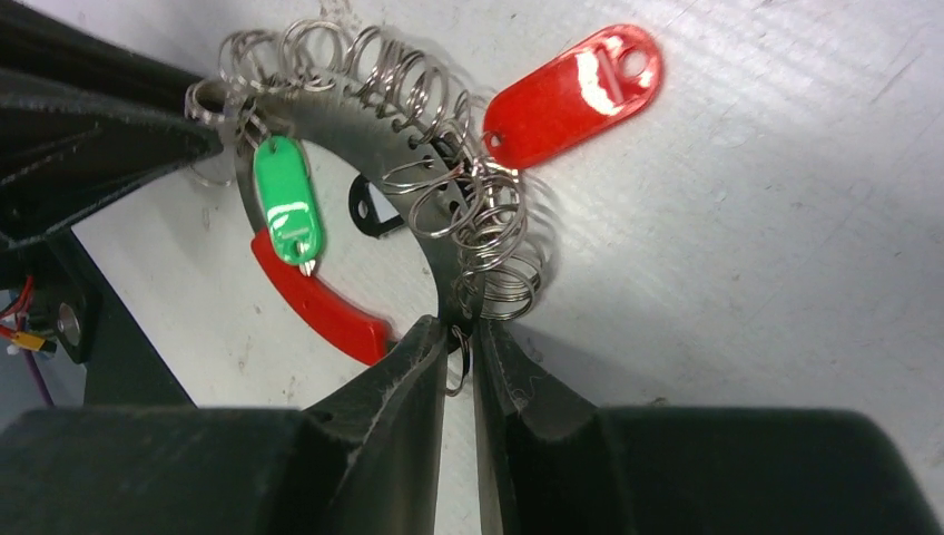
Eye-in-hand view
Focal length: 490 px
- If the green key at x=279, y=167 slid into the red oval plastic tag at x=595, y=86, which way would the red oval plastic tag at x=595, y=86 get knocked from the camera's view, right or left?
- Right
- Asked which side of the green key at x=279, y=167 the red oval plastic tag at x=595, y=86 is on, which answer would be the truth, right or left?
- Right
- If the camera may only move in a straight line, which of the red oval plastic tag at x=595, y=86 or the green key at x=279, y=167 is the shorter trip to bump?
- The red oval plastic tag
